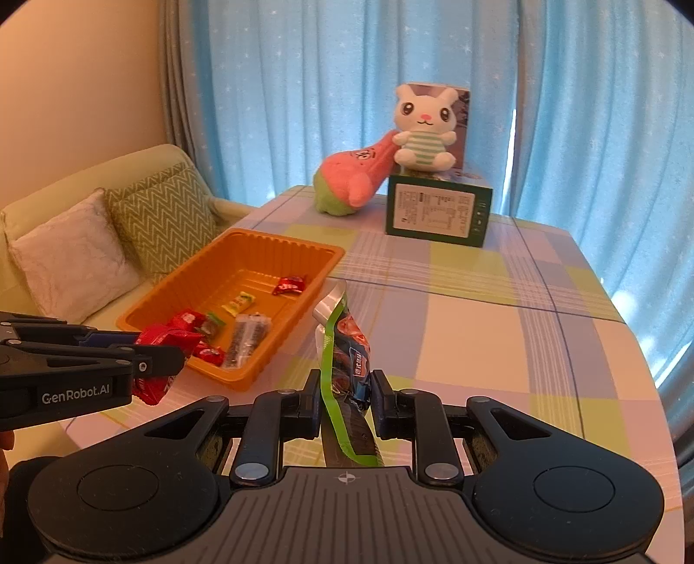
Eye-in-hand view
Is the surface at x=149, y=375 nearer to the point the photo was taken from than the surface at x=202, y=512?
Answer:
Nope
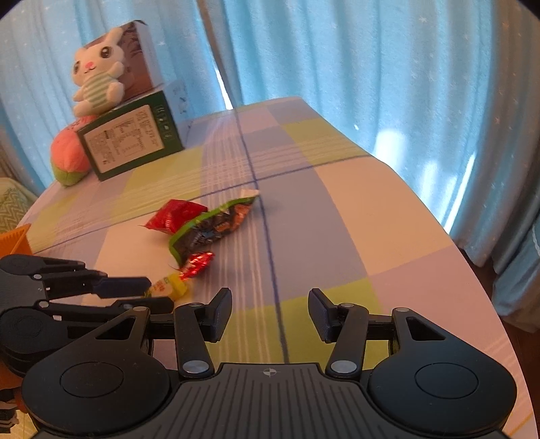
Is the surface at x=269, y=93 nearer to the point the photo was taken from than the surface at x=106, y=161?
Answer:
Nope
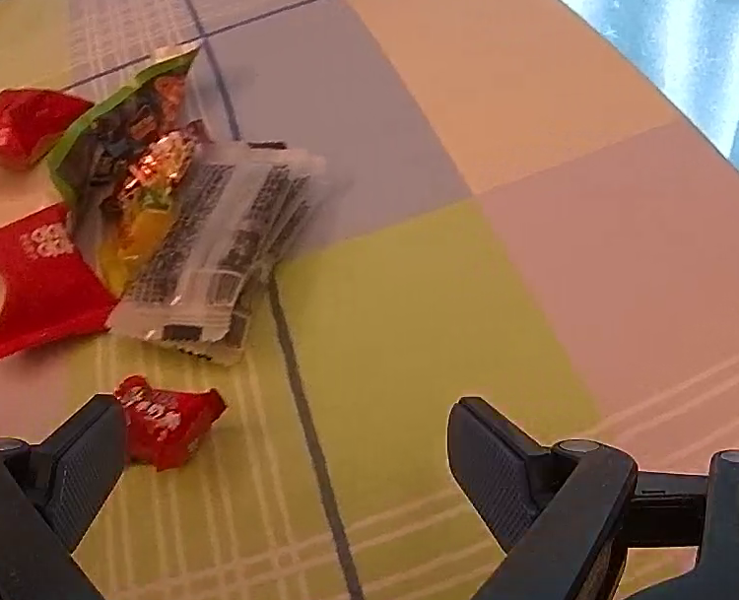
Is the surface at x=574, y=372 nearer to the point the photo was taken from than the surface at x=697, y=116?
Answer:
Yep
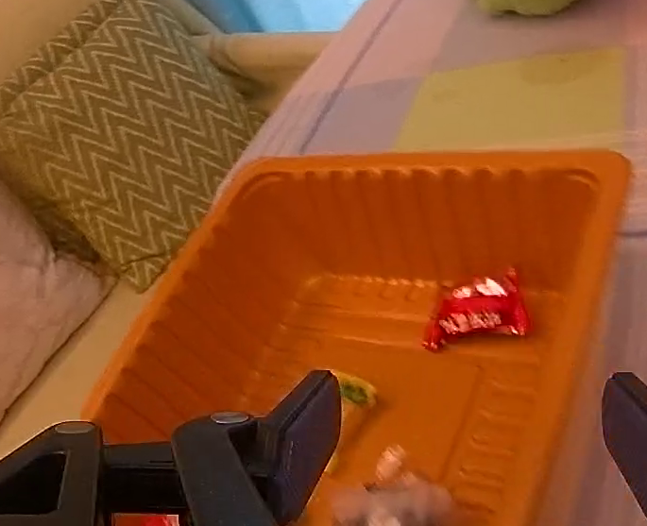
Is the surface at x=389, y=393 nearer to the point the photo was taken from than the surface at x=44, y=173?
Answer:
Yep
